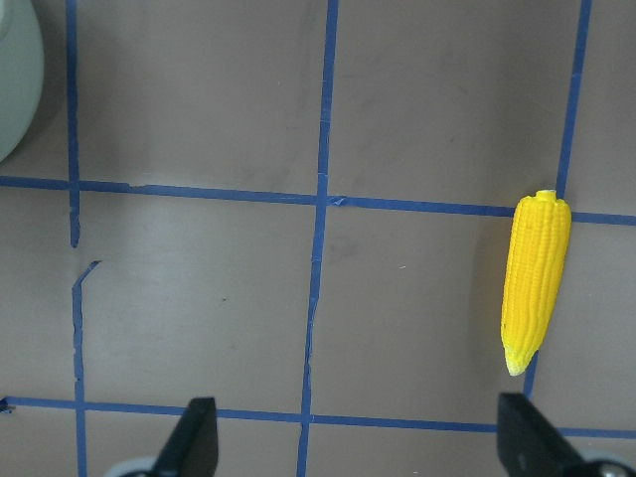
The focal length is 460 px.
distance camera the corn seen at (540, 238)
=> 42.2cm
